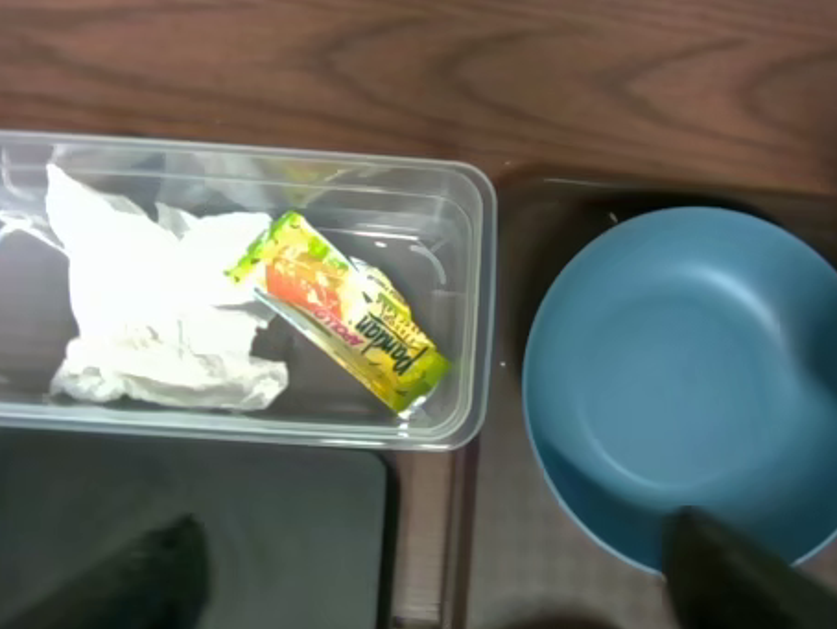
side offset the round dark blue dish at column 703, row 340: 0.17 m to the right
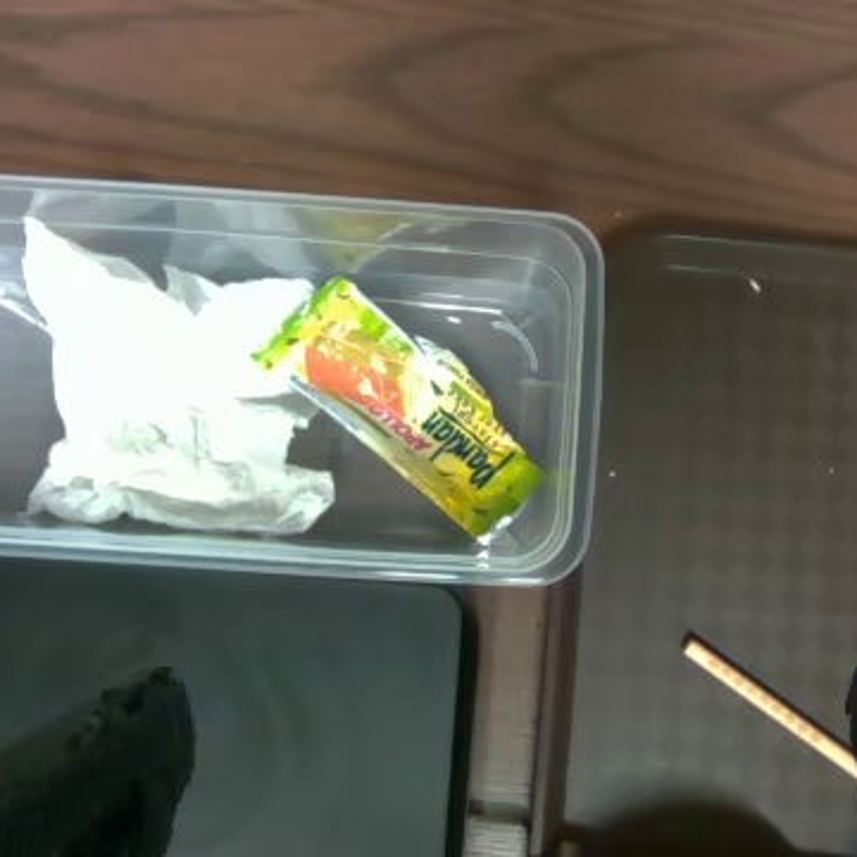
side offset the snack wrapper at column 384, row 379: 0.06 m to the left
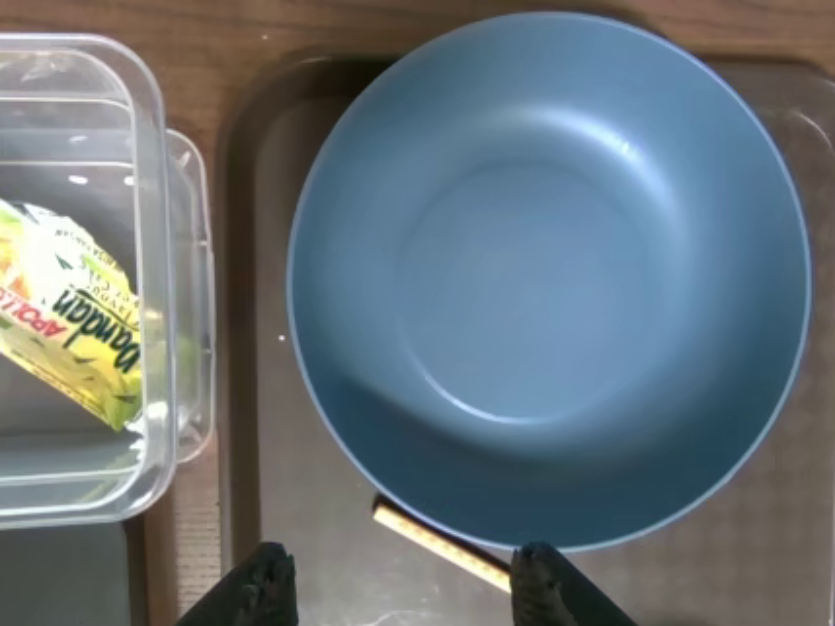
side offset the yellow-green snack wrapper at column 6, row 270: 0.15 m to the left
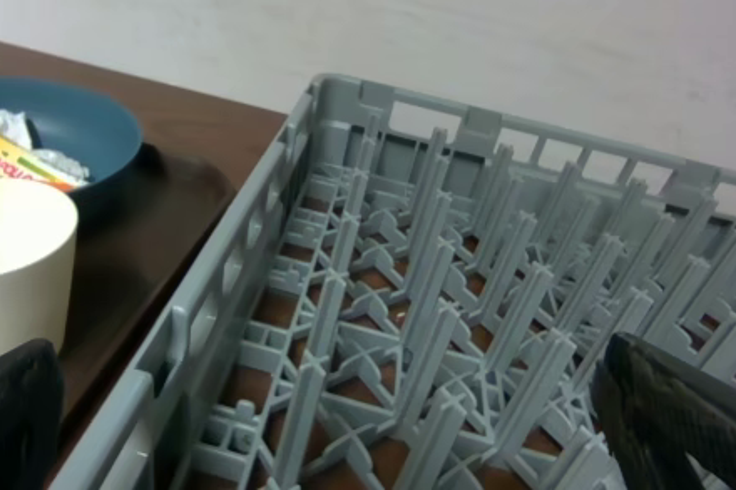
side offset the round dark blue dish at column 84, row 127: 0.20 m to the left
